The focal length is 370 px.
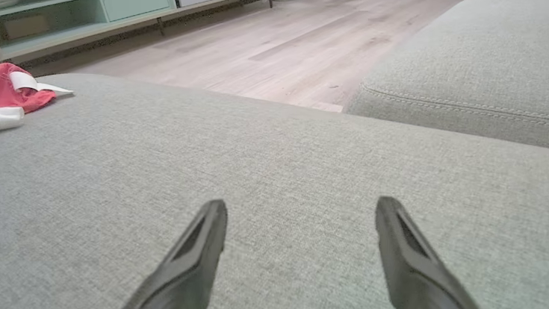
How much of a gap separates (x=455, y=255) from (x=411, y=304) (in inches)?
2.95

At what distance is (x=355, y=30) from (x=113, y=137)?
6.805 ft

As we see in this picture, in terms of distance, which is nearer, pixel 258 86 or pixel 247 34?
pixel 258 86

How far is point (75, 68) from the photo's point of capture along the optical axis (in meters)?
2.029

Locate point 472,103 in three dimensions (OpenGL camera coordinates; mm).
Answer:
(210, 54, -381)

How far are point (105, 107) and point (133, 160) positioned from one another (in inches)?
5.53

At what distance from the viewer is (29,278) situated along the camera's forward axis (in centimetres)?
15.8

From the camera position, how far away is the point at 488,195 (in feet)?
0.570

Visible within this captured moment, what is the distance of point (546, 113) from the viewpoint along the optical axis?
0.343m

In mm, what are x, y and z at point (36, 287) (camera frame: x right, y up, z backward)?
(-99, -56, -153)

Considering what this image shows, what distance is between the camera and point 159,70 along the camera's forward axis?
183.5 cm

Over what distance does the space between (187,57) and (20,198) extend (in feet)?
6.206

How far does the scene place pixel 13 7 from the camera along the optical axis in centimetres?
176.4

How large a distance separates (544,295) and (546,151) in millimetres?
145

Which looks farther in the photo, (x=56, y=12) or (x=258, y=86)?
(x=56, y=12)

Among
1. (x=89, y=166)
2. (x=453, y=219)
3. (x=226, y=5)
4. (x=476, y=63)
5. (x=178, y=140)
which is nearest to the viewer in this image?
(x=453, y=219)

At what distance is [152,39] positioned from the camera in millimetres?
2434

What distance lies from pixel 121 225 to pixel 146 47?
7.533 feet

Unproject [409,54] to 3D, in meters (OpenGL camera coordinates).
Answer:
(0.178, 0.132, -0.484)

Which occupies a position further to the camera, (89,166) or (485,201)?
(89,166)

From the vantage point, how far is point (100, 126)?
30.5cm

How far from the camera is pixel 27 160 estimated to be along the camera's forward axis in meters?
0.262

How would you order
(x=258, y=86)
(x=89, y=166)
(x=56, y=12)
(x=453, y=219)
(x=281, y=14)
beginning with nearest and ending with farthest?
(x=453, y=219)
(x=89, y=166)
(x=258, y=86)
(x=56, y=12)
(x=281, y=14)
